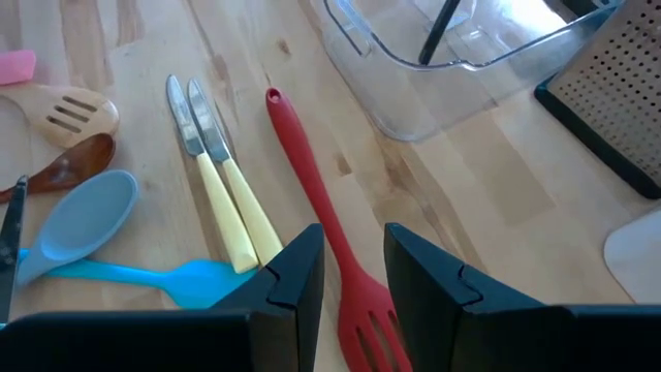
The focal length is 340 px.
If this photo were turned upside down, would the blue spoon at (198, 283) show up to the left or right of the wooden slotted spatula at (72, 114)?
Left
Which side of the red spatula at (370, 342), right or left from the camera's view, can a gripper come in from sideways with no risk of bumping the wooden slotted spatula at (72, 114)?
Right
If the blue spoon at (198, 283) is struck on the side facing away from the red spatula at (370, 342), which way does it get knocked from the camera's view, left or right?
Right
